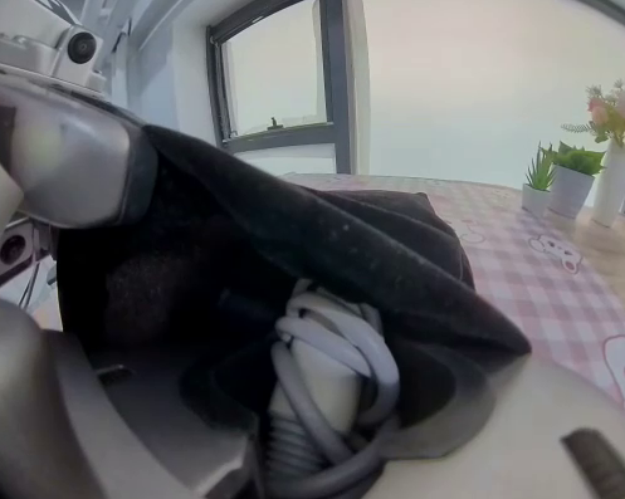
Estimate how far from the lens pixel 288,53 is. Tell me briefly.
Seen from the camera, pixel 288,53 lies at a depth of 0.719m.
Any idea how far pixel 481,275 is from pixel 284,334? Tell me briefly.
distance from pixel 481,275 to pixel 284,334 is roughly 0.181m
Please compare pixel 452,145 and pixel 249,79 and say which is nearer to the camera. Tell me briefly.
Of pixel 249,79 and pixel 452,145, the one nearer the lens is pixel 452,145.
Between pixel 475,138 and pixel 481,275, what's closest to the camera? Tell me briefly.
Between pixel 475,138 and pixel 481,275, the one closer to the camera is pixel 481,275.
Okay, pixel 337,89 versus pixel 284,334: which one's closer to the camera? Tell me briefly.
Of the two, pixel 337,89 and pixel 284,334, the one nearest the camera is pixel 284,334.
